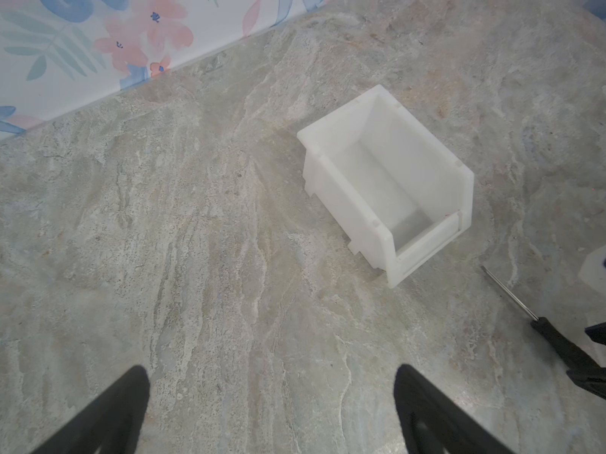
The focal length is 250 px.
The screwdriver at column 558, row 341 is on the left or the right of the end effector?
Should be right.
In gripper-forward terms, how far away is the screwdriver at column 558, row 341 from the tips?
About 11.9 centimeters along the axis.
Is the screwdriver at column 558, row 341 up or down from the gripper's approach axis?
The gripper should go down.
